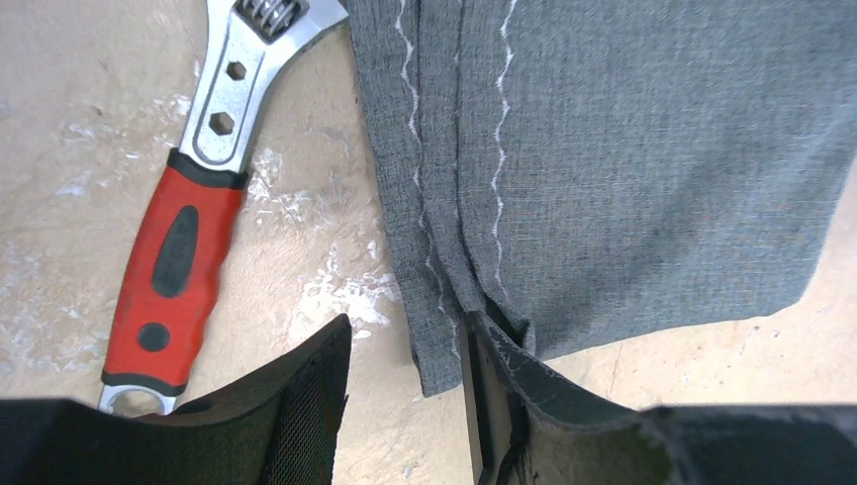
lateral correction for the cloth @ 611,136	9.6 cm to the right
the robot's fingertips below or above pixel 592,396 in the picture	above
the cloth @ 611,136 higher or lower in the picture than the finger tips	higher
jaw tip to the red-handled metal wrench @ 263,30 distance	12.0 cm
